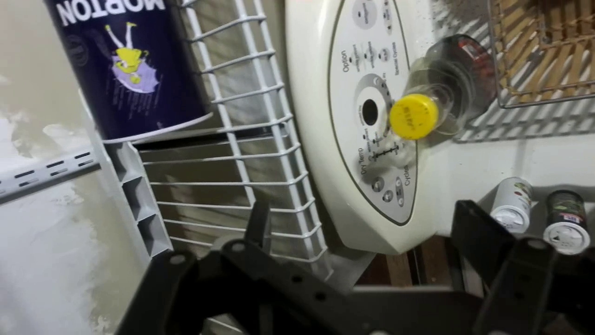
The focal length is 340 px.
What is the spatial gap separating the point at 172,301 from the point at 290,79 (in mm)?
369

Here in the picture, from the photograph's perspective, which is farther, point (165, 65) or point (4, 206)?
point (4, 206)

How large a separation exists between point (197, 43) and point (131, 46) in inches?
2.87

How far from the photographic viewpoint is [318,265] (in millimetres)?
305

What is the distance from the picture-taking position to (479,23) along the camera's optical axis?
424mm

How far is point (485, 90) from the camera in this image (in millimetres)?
361

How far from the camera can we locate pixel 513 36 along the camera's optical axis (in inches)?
13.99

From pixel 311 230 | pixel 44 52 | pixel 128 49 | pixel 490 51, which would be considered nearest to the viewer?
pixel 128 49

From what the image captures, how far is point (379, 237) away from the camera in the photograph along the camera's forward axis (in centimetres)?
49.8

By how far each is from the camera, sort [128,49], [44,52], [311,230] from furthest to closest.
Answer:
[44,52], [311,230], [128,49]

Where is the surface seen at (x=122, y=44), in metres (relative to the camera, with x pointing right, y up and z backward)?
(-0.110, 0.078, -0.213)

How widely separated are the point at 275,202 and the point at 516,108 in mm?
345

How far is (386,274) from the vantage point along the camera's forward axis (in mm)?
1625

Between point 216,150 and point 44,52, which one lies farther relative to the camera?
point 44,52

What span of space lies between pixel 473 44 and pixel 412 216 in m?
0.251

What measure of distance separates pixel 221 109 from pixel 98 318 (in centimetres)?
36.2

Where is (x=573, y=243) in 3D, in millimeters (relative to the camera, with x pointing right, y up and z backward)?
(302, -82, -377)

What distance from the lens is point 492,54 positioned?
34.6 centimetres

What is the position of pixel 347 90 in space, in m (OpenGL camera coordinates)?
(0.058, 0.097, -0.422)

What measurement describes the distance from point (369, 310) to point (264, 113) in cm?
20.5

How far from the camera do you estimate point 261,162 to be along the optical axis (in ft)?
0.951

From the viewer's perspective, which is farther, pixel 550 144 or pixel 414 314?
pixel 550 144

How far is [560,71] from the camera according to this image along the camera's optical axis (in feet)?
1.263
